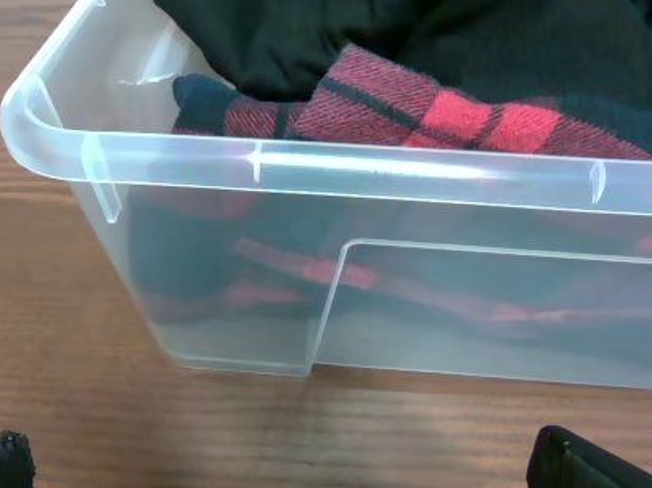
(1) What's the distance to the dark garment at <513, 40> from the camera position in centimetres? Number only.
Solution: 16.1
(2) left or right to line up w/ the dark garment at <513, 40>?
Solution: right
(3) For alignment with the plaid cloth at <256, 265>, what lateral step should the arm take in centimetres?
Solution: left 0.3
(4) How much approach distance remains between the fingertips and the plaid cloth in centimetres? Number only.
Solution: 8.3
